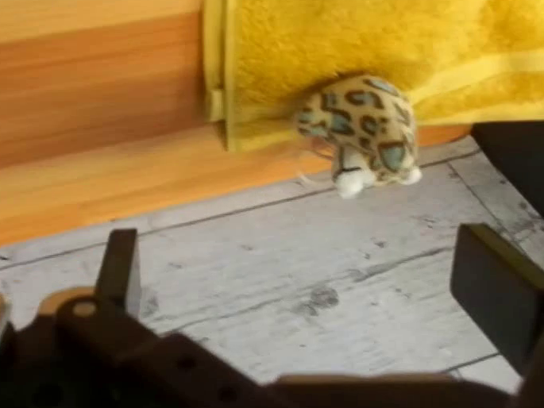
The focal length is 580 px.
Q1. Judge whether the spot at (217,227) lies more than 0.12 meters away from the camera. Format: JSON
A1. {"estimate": true}

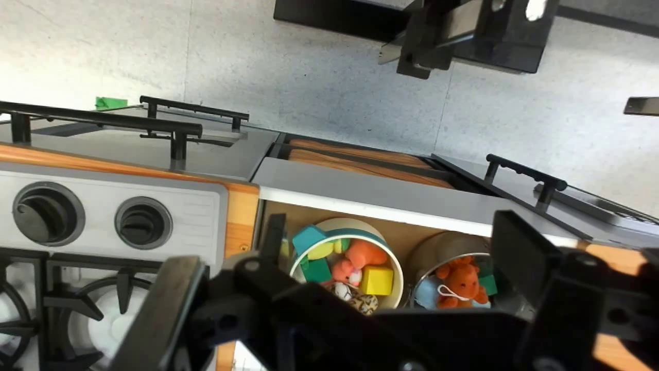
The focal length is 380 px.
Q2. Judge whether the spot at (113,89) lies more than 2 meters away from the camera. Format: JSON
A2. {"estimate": false}

